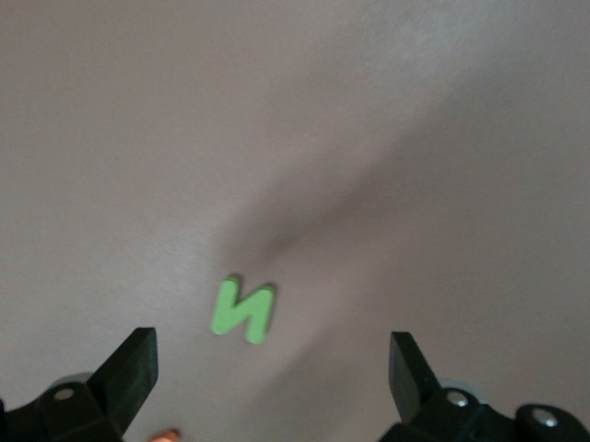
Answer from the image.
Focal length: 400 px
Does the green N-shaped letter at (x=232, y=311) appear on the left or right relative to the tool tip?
left
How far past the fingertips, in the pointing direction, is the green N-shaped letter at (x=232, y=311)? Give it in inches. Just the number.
2.3
